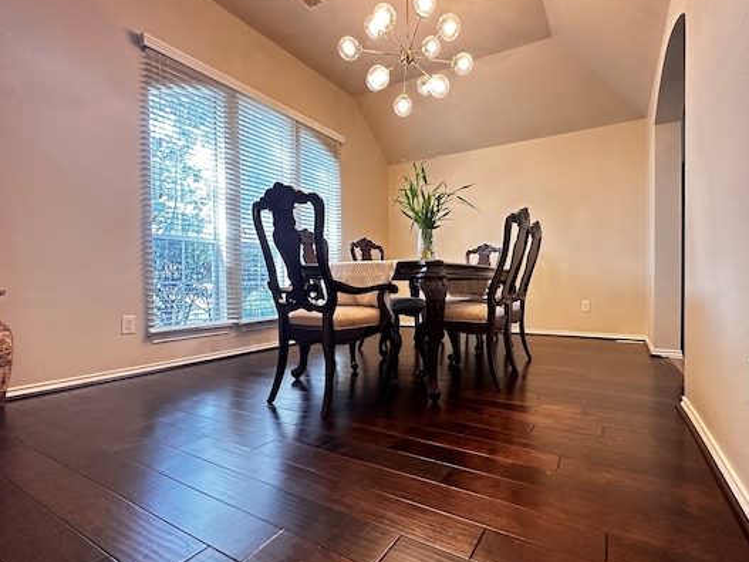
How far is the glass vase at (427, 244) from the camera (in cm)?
244.9
